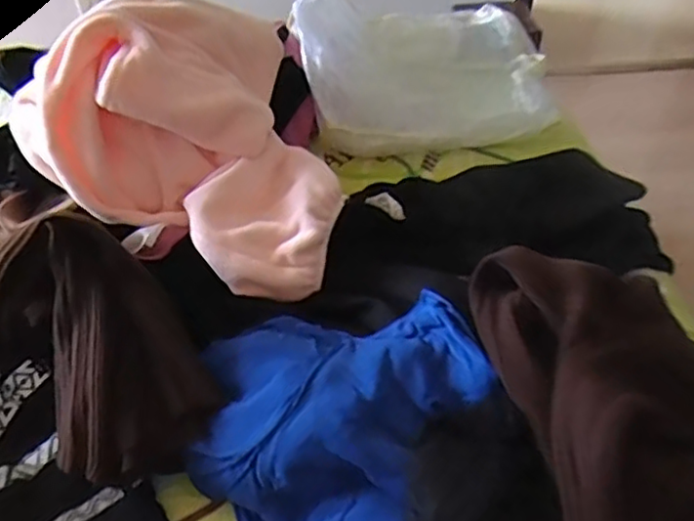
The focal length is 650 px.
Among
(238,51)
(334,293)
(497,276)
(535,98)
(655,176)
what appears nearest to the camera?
(497,276)

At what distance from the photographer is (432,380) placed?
1.885ft

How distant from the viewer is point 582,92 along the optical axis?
170.3cm

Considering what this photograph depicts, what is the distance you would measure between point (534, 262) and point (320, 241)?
0.693 ft

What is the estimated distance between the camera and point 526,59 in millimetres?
1045

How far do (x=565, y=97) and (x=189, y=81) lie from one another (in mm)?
1257

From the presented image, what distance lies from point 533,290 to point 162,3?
0.512 metres

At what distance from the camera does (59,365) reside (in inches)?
22.24

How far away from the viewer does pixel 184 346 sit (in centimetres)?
58.7

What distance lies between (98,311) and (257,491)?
21.3 cm

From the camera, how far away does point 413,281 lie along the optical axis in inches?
26.51

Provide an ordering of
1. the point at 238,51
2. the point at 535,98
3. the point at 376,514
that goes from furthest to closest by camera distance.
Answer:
the point at 535,98, the point at 238,51, the point at 376,514

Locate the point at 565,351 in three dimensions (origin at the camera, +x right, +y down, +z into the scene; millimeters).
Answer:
(180, 75, 542)

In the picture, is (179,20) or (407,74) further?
(407,74)

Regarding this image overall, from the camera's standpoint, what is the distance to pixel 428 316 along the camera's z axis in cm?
61.1

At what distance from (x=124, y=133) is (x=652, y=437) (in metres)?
0.571

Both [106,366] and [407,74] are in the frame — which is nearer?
[106,366]

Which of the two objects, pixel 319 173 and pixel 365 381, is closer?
pixel 365 381

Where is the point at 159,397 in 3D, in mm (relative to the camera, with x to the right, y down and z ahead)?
(-164, 119, 559)

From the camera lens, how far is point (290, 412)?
54.6cm

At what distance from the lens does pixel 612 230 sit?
824 millimetres

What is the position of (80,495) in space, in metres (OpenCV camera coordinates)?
(-0.236, 0.208, 0.564)

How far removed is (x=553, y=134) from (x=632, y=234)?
0.212m
